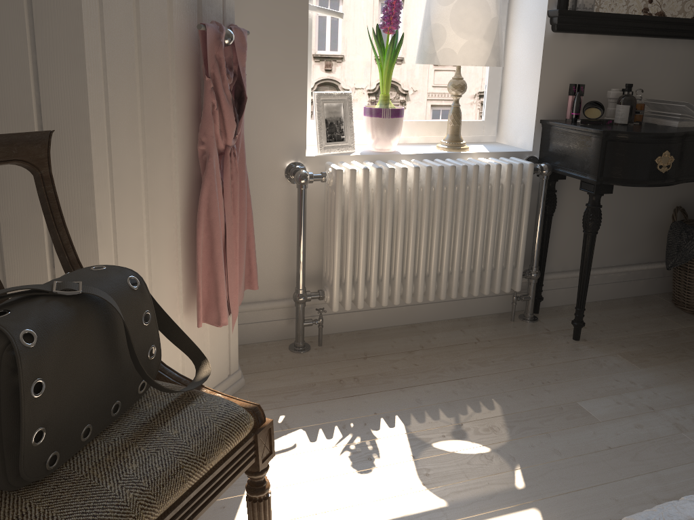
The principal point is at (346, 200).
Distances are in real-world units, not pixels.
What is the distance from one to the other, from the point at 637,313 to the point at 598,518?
1385 mm

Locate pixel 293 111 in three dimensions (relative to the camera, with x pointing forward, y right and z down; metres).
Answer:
(2.07, -0.18, -0.31)

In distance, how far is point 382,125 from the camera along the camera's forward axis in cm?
223

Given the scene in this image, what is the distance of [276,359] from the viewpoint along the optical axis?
2.10 meters

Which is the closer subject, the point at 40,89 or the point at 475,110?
the point at 40,89

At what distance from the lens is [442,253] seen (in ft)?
7.30

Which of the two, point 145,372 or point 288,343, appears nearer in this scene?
point 145,372

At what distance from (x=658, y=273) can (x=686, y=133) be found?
92 cm

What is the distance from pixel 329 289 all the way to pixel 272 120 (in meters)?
0.63

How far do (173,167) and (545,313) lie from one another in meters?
1.75

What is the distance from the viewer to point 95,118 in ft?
4.22

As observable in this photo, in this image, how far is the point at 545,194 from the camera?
2.37 metres

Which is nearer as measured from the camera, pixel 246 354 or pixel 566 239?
pixel 246 354

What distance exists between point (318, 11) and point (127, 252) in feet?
3.98

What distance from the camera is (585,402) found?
1898 millimetres

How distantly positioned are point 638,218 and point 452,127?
1.03 m

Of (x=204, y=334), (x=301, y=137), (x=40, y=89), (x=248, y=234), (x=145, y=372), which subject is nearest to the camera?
(x=145, y=372)

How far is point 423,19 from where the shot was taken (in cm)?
228

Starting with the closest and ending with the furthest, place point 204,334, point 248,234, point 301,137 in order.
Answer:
point 204,334, point 248,234, point 301,137

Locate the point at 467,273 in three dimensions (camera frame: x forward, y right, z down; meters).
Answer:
(2.27, 0.46, 0.28)

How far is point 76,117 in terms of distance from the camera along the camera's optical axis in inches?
49.7

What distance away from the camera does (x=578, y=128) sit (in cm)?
220

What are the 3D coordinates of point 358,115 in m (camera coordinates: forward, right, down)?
(2.42, 0.05, -0.34)
